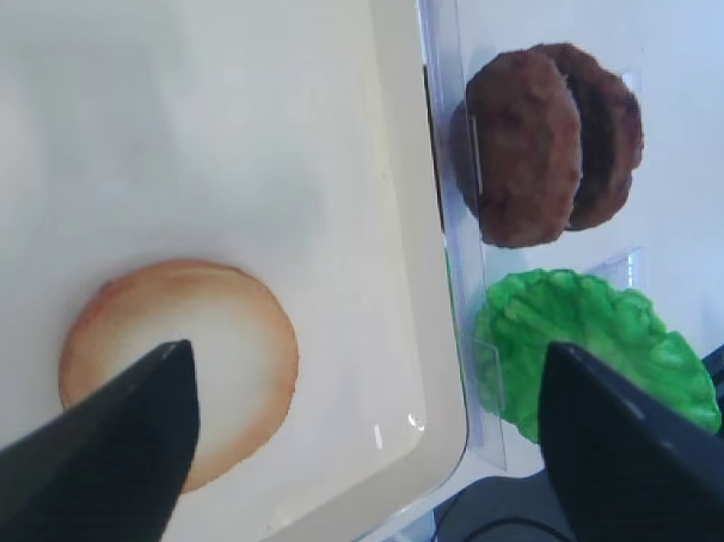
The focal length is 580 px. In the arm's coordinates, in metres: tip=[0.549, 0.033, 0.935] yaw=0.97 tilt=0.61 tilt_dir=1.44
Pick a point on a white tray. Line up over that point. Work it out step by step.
White tray: at (224, 115)
Where the gripper would land: (182, 267)
Error right in the image ≈ 0.021 m
Error up in the image ≈ 0.062 m
Image right, in the arm's axes = (cos(yaw), sin(yaw)) = (cos(0.97), sin(0.97)) = (0.565, 0.825)
Image up, in the arm's axes = (-sin(yaw), cos(yaw)) = (-0.825, 0.565)
Move = error right * image right + error up * image up = 0.021 * (0.565, 0.825) + 0.062 * (-0.825, 0.565) = (-0.039, 0.052) m
Target = tip + move = (0.549, 0.033) + (-0.039, 0.052) = (0.510, 0.085) m
Distance to move = sqrt((-0.039)^2 + 0.052^2) = 0.065 m
Lined up before moving (within 0.02 m)? 0.065 >= 0.02, so no
